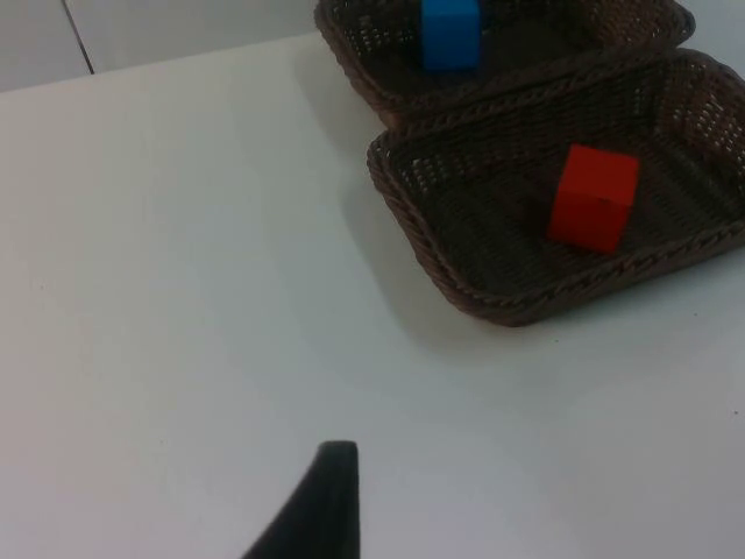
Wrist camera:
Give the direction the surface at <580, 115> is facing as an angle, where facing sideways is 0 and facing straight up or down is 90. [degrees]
18

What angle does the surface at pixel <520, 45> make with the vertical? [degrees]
90

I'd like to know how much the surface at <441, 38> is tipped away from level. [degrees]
84

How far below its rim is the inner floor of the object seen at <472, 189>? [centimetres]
5.2

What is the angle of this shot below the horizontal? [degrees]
49

